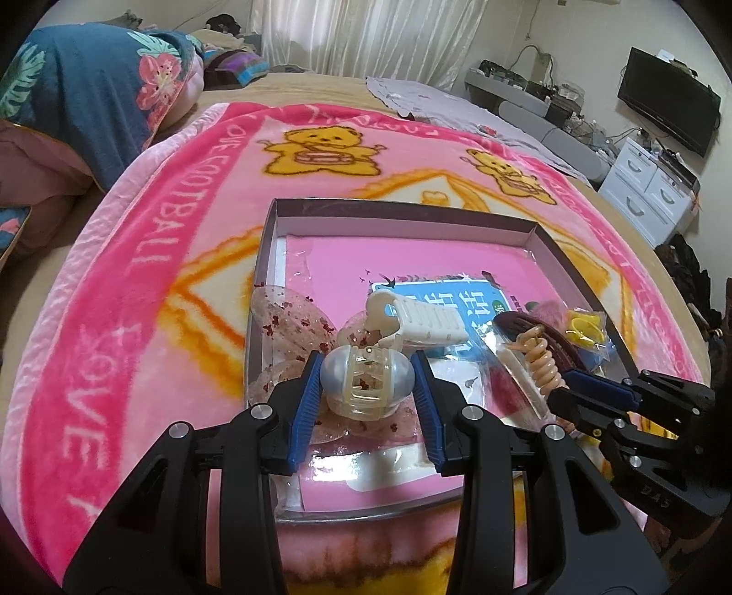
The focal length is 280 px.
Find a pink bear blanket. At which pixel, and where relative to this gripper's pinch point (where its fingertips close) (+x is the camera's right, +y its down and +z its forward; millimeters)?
(151, 275), offset (-187, -49, 65)

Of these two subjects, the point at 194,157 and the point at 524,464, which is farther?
the point at 194,157

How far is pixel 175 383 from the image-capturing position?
0.470 feet

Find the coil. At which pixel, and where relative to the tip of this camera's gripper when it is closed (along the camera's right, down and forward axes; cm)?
(538,361), offset (10.7, 0.8, 1.6)

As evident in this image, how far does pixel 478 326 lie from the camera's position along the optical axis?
211 mm

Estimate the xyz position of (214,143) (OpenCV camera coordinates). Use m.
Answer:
(-0.247, -0.243, 0.369)

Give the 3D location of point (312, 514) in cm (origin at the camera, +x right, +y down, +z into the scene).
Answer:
(-2.1, 8.9, 8.5)

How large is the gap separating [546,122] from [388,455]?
7.445 feet

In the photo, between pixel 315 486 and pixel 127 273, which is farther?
pixel 127 273

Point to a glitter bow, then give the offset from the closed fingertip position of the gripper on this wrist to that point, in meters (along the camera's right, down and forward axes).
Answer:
(288, 315), offset (-0.041, -0.022, 0.018)

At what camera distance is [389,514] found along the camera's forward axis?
0.087 metres

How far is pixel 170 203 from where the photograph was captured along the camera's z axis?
25.9 centimetres

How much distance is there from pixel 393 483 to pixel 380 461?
0.050 ft

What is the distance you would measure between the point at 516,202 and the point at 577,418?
0.395m

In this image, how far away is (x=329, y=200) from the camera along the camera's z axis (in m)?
0.236

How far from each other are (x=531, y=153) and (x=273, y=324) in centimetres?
92.4

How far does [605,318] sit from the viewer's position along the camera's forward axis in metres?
0.199

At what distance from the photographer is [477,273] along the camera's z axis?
0.258 m

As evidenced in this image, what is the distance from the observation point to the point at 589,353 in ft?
0.598

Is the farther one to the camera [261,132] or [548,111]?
[548,111]

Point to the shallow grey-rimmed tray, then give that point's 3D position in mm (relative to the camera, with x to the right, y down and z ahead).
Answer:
[403, 207], at (36, -80, 255)
